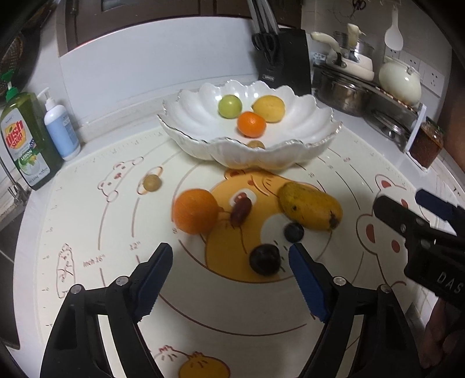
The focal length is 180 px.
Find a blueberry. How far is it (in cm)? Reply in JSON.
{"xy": [293, 231], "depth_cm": 16.8}
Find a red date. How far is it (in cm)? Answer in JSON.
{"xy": [241, 210], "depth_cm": 18.2}
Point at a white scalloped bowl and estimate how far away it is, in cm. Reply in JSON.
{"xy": [200, 125], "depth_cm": 31.0}
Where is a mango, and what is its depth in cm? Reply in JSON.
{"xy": [310, 205], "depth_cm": 15.9}
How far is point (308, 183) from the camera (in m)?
0.229
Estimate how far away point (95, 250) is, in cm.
16.0
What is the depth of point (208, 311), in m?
0.130
